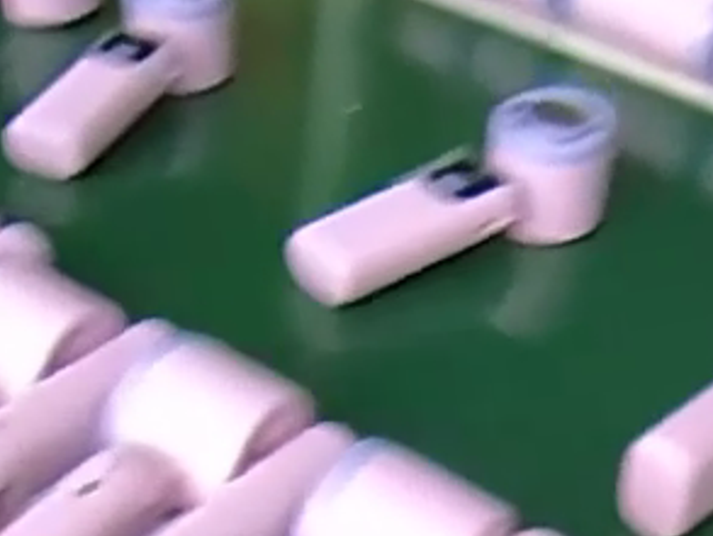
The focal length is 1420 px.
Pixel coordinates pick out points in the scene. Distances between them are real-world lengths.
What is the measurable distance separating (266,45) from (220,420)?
71.3cm

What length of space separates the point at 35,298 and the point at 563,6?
47.4 centimetres

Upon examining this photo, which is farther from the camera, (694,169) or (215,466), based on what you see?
(694,169)

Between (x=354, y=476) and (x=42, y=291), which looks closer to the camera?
(x=354, y=476)

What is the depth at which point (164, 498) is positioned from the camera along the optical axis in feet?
1.542

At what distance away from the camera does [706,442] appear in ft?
1.652

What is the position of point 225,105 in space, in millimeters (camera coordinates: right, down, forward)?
(-104, -127, 1129)

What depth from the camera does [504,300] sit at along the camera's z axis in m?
0.694

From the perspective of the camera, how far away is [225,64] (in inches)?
31.33

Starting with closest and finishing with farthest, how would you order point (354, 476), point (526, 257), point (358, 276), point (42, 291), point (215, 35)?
1. point (354, 476)
2. point (42, 291)
3. point (358, 276)
4. point (526, 257)
5. point (215, 35)

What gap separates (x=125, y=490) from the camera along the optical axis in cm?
45.8

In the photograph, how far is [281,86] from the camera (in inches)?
45.24

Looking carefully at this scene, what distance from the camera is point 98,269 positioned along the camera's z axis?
2.527 ft

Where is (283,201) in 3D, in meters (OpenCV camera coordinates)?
(-0.058, -0.053, 1.138)

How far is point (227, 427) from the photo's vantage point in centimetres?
47.8

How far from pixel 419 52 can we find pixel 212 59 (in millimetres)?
198

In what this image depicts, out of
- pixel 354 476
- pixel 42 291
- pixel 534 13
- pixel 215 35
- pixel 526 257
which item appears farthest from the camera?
pixel 534 13

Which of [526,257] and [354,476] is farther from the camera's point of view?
[526,257]

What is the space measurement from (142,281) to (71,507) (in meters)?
0.362

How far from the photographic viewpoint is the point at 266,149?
1131mm

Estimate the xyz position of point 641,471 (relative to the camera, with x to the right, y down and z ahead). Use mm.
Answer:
(102, 73, 506)

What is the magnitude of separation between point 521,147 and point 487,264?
5.7 centimetres

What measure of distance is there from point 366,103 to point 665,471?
523mm
